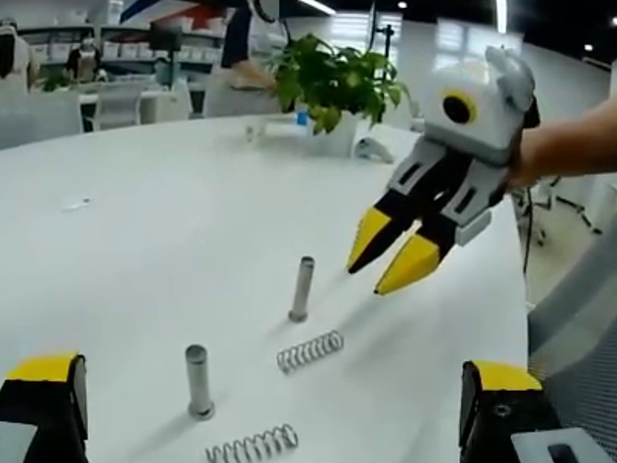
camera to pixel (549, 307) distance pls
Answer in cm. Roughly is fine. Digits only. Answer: 29
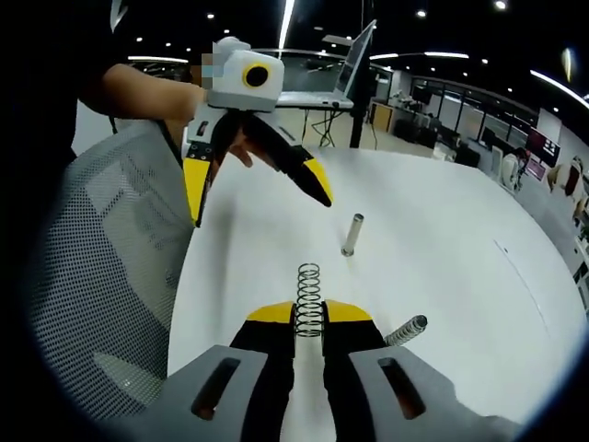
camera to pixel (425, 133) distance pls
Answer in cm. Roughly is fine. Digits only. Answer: 398
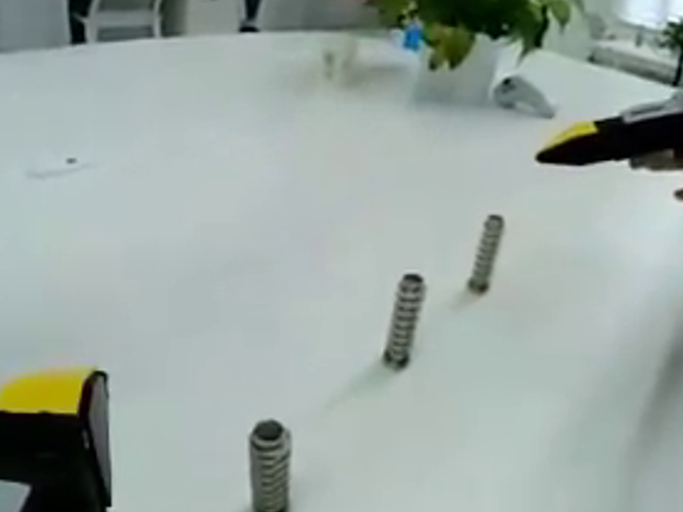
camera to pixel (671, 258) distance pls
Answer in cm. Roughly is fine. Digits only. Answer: 43
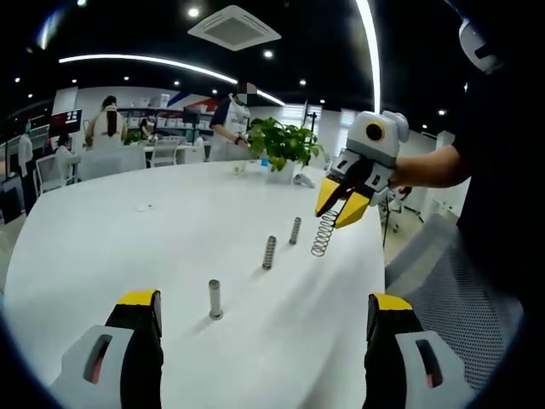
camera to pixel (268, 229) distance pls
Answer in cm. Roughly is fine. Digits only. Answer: 42
